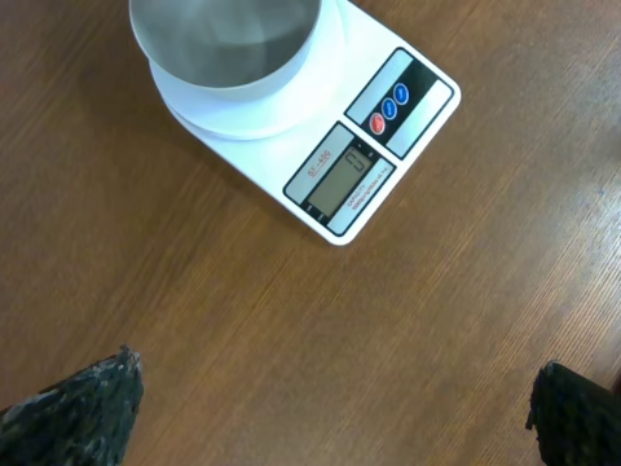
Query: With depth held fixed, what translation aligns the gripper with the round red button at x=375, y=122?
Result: 2.4cm right / 0.9cm up
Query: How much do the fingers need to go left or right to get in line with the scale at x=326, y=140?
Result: 1.2cm left
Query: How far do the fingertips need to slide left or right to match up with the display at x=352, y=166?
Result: 0.7cm right
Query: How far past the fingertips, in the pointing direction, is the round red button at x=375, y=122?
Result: 24.6cm
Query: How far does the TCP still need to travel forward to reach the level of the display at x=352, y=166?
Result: 23.0cm
